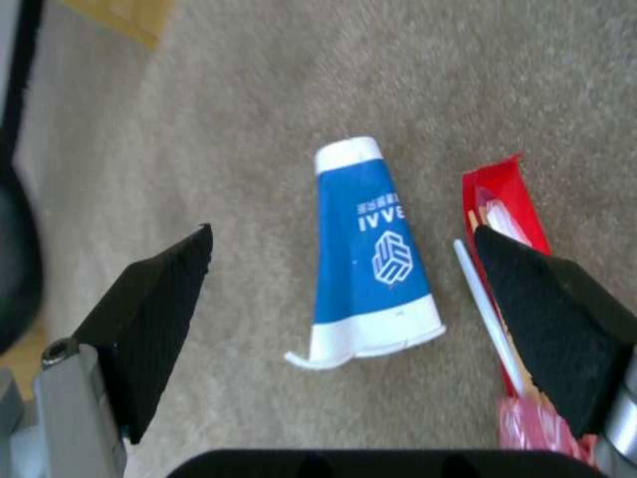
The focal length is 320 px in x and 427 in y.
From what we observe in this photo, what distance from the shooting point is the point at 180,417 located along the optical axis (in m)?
0.384

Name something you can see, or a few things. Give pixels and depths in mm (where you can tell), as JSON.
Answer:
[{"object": "blue-white paper cup", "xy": [371, 252], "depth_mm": 200}, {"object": "white stick", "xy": [488, 315]}]

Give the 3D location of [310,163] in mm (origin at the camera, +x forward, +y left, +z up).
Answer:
(263, 7, 44)

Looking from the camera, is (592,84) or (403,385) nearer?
(592,84)

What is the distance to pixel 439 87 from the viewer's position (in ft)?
0.653

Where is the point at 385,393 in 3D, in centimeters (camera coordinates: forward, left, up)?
(22.0, -4.6, -8.1)

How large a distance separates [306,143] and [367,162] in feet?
0.241

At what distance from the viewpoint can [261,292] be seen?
0.298 m

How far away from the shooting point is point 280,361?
0.282 metres

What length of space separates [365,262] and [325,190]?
1.70 inches

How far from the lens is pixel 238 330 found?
1.044 feet

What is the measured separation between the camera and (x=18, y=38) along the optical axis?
0.833 metres

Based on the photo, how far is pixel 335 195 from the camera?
20.6 centimetres

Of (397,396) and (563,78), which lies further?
(397,396)

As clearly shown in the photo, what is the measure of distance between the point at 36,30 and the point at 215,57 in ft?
2.764

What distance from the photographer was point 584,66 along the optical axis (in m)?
0.156

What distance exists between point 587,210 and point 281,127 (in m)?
0.218
